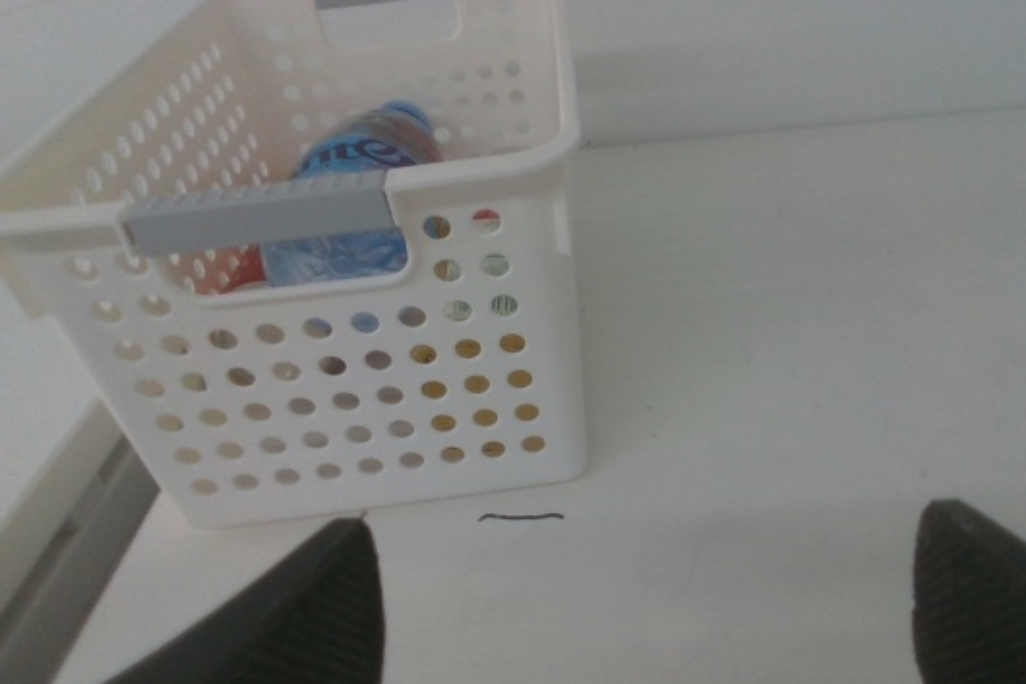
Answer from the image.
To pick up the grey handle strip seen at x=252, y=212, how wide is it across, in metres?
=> Around 0.016 metres
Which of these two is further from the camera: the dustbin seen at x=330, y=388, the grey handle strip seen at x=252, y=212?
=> The dustbin
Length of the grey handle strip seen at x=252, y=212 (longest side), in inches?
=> Around 3.0 inches
